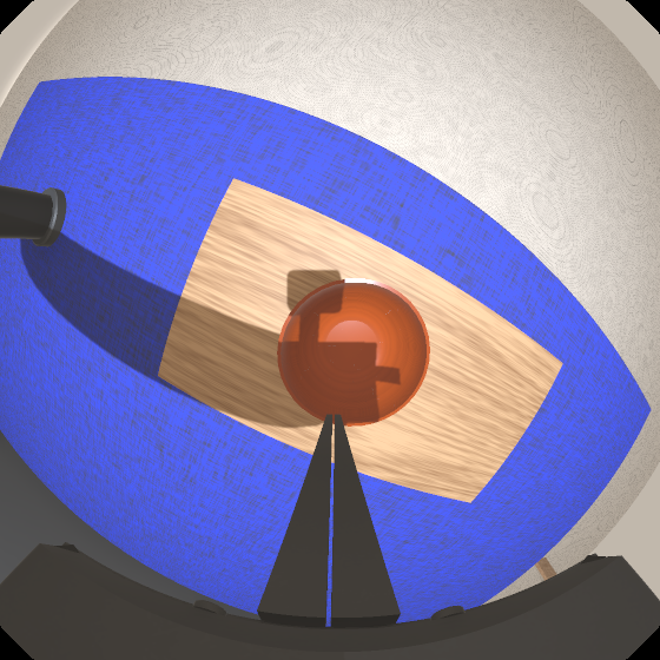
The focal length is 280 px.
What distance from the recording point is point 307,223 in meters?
0.25

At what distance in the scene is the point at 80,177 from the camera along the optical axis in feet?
0.76

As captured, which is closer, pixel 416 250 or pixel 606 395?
pixel 416 250

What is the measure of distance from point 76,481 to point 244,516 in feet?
1.29

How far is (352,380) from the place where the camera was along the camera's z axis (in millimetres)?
271

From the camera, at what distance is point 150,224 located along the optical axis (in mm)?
248

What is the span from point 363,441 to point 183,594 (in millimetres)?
608

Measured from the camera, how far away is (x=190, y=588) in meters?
0.38

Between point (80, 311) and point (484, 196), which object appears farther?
point (484, 196)

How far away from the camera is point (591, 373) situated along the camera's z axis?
0.28 metres

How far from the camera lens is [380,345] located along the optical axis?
0.27 metres

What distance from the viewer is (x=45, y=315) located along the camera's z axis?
0.873 feet

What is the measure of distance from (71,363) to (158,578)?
52.5 centimetres

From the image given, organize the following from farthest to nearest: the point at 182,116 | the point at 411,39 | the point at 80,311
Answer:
1. the point at 411,39
2. the point at 80,311
3. the point at 182,116

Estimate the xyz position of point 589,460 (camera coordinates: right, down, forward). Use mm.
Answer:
(485, 243, 309)

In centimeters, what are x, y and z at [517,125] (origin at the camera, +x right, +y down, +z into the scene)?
(90.9, -98.8, 85.0)

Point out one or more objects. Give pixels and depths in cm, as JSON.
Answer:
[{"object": "bowl", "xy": [354, 351], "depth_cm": 26.7}]

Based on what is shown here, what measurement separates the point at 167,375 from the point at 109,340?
102mm
